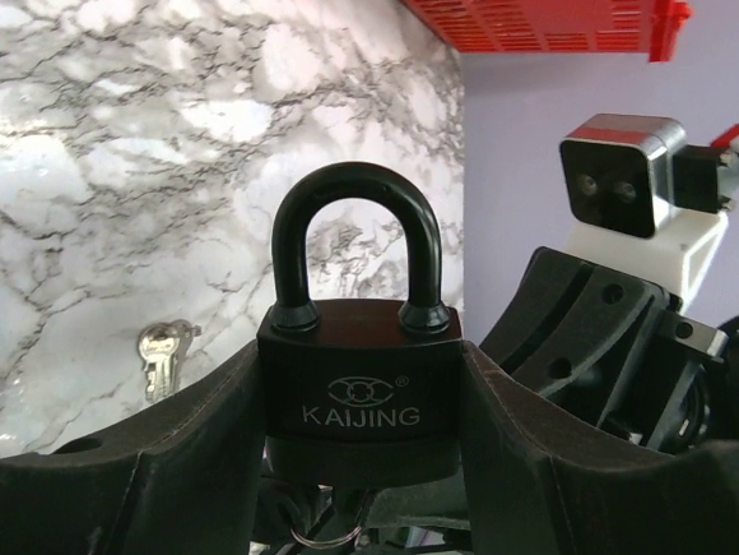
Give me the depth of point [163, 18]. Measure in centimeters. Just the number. 25.4
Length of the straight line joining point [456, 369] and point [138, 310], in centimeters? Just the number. 18.6
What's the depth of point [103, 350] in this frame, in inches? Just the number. 9.3
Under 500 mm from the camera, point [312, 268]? Yes
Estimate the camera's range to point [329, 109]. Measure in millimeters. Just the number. 390
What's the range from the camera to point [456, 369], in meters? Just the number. 0.126
